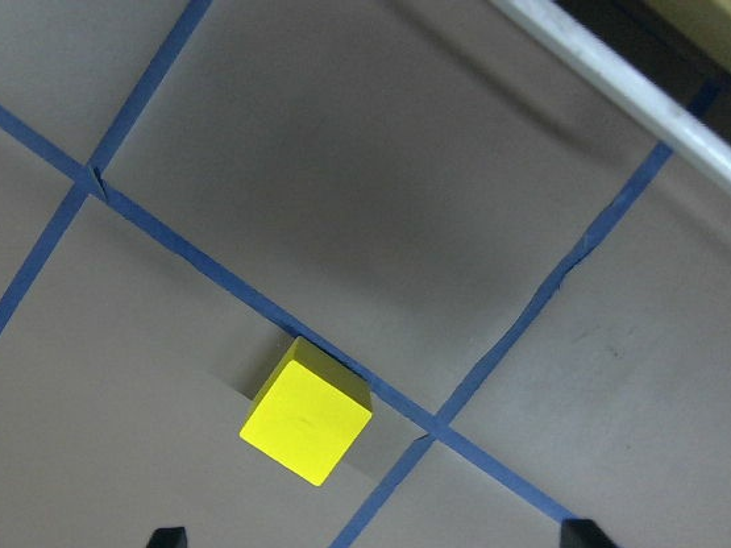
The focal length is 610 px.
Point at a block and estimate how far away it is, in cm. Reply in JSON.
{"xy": [311, 409], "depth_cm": 30.2}
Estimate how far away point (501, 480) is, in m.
0.36
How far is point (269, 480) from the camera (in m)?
0.36
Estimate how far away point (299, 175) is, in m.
0.33
